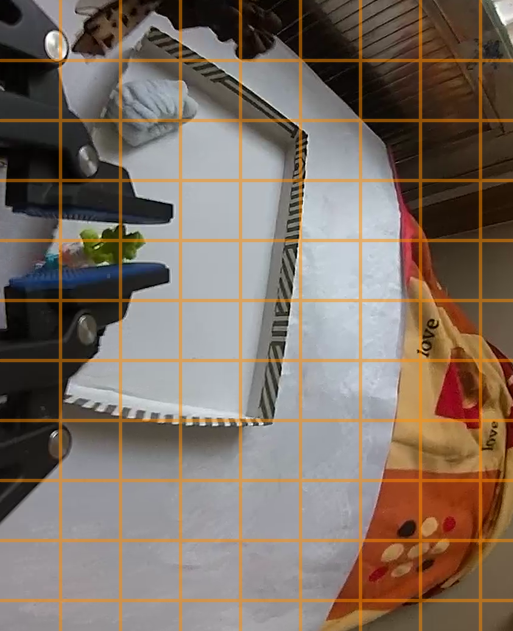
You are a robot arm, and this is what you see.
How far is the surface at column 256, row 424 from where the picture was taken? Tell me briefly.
The depth is 0.331 m.
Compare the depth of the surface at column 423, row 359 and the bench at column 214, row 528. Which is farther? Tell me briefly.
The surface at column 423, row 359 is further.
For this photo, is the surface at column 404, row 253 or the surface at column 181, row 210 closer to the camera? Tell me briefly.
It looks like the surface at column 181, row 210 is nearer.
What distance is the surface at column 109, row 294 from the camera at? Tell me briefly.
Maybe 0.083 m.
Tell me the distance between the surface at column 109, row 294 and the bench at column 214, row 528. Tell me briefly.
Close to 0.334 m.
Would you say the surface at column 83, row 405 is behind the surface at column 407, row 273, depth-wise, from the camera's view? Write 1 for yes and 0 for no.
0
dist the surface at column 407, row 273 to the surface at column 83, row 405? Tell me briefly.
Straight line: 0.424 m.
